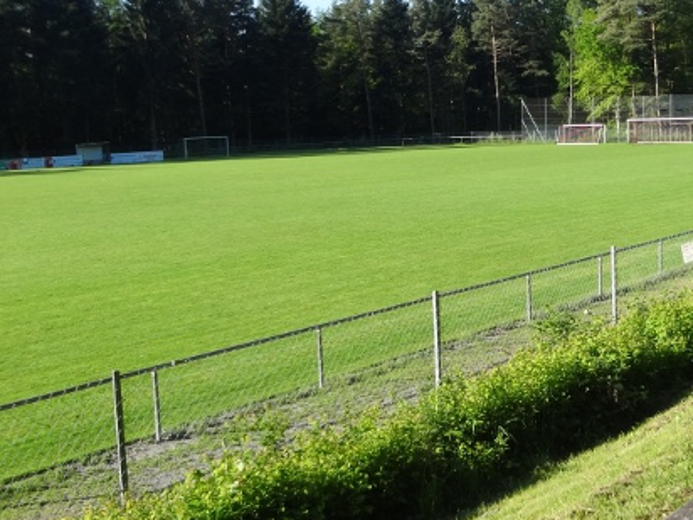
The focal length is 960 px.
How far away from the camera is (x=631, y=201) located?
30931mm

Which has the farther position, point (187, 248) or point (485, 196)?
point (485, 196)

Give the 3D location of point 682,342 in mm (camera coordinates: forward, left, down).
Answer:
(9711, -3520, 870)

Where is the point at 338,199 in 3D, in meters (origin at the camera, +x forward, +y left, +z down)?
(35.66, 0.21, -2.21)

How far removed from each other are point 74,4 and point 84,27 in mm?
2036

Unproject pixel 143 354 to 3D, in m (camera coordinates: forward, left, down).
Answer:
(13.56, 2.68, 1.28)

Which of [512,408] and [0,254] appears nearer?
[512,408]

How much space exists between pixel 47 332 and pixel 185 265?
607 cm

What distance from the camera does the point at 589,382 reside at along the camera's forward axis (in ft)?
28.9

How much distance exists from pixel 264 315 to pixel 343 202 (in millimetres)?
18966

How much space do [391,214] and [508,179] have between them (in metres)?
14.6

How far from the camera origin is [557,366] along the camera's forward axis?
8591mm

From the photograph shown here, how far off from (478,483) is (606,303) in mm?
7114

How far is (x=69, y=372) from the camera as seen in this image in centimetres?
1287

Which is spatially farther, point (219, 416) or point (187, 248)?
point (187, 248)

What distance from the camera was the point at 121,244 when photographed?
2545cm

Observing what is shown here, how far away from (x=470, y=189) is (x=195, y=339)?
2523 centimetres

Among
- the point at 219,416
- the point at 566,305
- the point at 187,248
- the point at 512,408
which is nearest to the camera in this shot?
the point at 512,408

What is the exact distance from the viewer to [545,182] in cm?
4003

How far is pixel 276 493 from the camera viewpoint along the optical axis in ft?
20.8

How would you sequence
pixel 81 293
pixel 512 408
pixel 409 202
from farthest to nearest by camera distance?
pixel 409 202 → pixel 81 293 → pixel 512 408

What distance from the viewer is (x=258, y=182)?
153 ft

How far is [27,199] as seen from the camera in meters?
41.9
